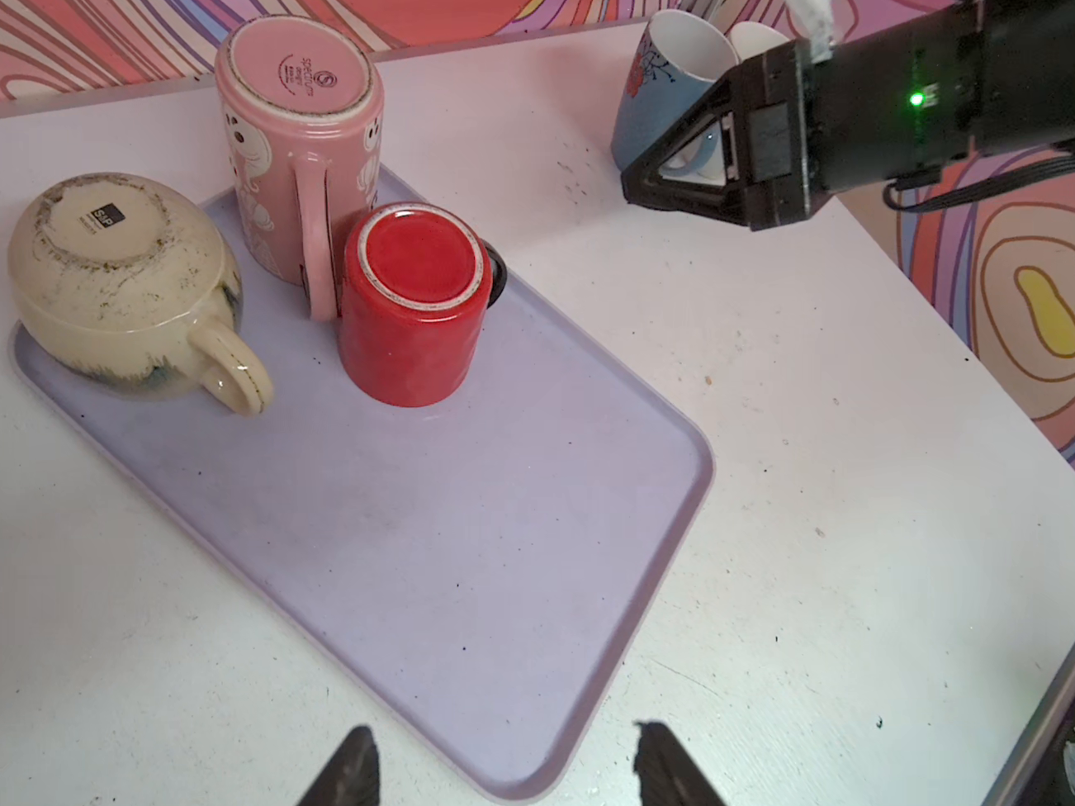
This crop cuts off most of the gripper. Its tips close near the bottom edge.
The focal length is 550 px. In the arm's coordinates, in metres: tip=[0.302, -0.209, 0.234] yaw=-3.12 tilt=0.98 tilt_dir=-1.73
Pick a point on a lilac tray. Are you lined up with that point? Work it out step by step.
Lilac tray: at (440, 575)
Where the gripper would land if lowered straight down: (387, 763)
Offset right in the image ~ 0.022 m
Offset up in the image ~ 0.092 m
Image right, in the arm's axes = (cos(yaw), sin(yaw)) = (cos(-3.12), sin(-3.12)) = (-1.000, -0.022)
Image up, in the arm's axes = (-sin(yaw), cos(yaw)) = (0.022, -1.000)
Move = offset right * image right + offset up * image up = 0.022 * (-1.000, -0.022) + 0.092 * (0.022, -1.000) = (-0.020, -0.092) m
Target = tip + move = (0.302, -0.209) + (-0.020, -0.092) = (0.282, -0.301) m
Distance to move = sqrt((-0.020)**2 + (-0.092)**2) = 0.094 m
Lined up (within 0.02 m)? 0.094 >= 0.02, so no
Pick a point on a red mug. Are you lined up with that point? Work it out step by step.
Red mug: at (411, 302)
Where the gripper would land if lowered straight down: (387, 763)
Offset right in the image ~ -0.015 m, ignoring height (the point only appears right of the landing spot because of the viewpoint)
Offset up in the image ~ 0.202 m
Image right, in the arm's axes = (cos(yaw), sin(yaw)) = (cos(-3.12), sin(-3.12)) = (-1.000, -0.022)
Image up, in the arm's axes = (-sin(yaw), cos(yaw)) = (0.022, -1.000)
Move = offset right * image right + offset up * image up = -0.015 * (-1.000, -0.022) + 0.202 * (0.022, -1.000) = (0.019, -0.202) m
Target = tip + move = (0.302, -0.209) + (0.019, -0.202) = (0.321, -0.411) m
Distance to move = sqrt(0.019**2 + (-0.202)**2) = 0.203 m
Lined up (within 0.02 m)? 0.203 >= 0.02, so no
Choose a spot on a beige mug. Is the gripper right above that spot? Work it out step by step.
Beige mug: at (122, 286)
Where the gripper would land if lowered straight down: (387, 763)
Offset right in the image ~ -0.144 m
Offset up in the image ~ 0.181 m
Image right, in the arm's axes = (cos(yaw), sin(yaw)) = (cos(-3.12), sin(-3.12)) = (-1.000, -0.022)
Image up, in the arm's axes = (-sin(yaw), cos(yaw)) = (0.022, -1.000)
Move = offset right * image right + offset up * image up = -0.144 * (-1.000, -0.022) + 0.181 * (0.022, -1.000) = (0.148, -0.178) m
Target = tip + move = (0.302, -0.209) + (0.148, -0.178) = (0.450, -0.387) m
Distance to move = sqrt(0.148**2 + (-0.178)**2) = 0.231 m
Lined up (within 0.02 m)? 0.231 >= 0.02, so no
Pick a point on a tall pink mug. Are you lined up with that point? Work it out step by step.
Tall pink mug: at (300, 145)
Where the gripper would land if lowered straight down: (387, 763)
Offset right in the image ~ -0.080 m
Offset up in the image ~ 0.264 m
Image right, in the arm's axes = (cos(yaw), sin(yaw)) = (cos(-3.12), sin(-3.12)) = (-1.000, -0.022)
Image up, in the arm's axes = (-sin(yaw), cos(yaw)) = (0.022, -1.000)
Move = offset right * image right + offset up * image up = -0.080 * (-1.000, -0.022) + 0.264 * (0.022, -1.000) = (0.086, -0.262) m
Target = tip + move = (0.302, -0.209) + (0.086, -0.262) = (0.388, -0.471) m
Distance to move = sqrt(0.086**2 + (-0.262)**2) = 0.276 m
Lined up (within 0.02 m)? 0.276 >= 0.02, so no
